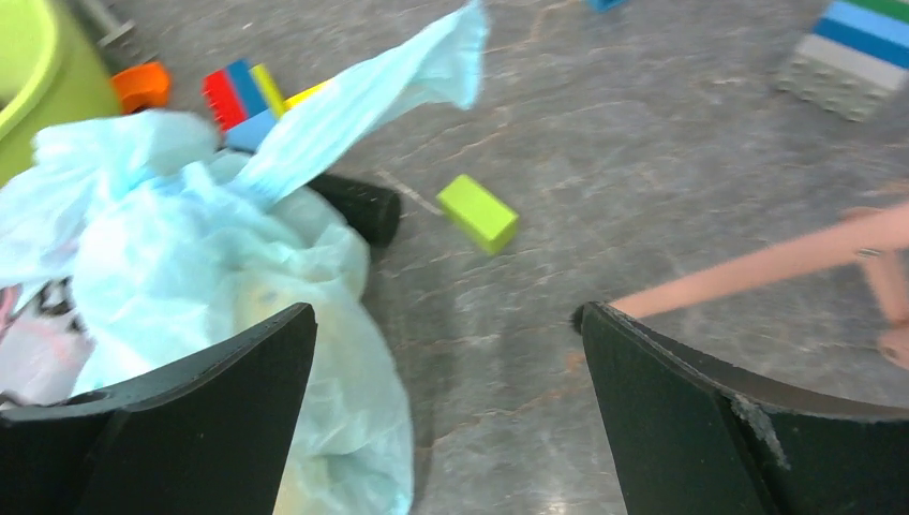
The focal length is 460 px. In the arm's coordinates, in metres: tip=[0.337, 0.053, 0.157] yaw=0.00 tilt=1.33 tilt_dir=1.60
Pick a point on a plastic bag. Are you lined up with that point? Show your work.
Plastic bag: at (188, 233)
Where the gripper would land if it went straight down: (480, 389)
Error right in the image ≈ -0.108 m
Error up in the image ≈ 0.041 m
Image right, in the arm's axes = (cos(yaw), sin(yaw)) = (cos(0.00), sin(0.00)) = (1.000, 0.000)
Image up, in the arm's axes = (-sin(yaw), cos(yaw)) = (0.000, 1.000)
Move = error right · image right + error up · image up = -0.108 · (1.000, 0.000) + 0.041 · (0.000, 1.000) = (-0.108, 0.041) m
Target = tip + move = (0.337, 0.053) + (-0.108, 0.041) = (0.229, 0.094) m
Distance to move = √((-0.108)² + 0.041²) = 0.116 m
Lined up (within 0.02 m)? 0.116 ≥ 0.02, so no
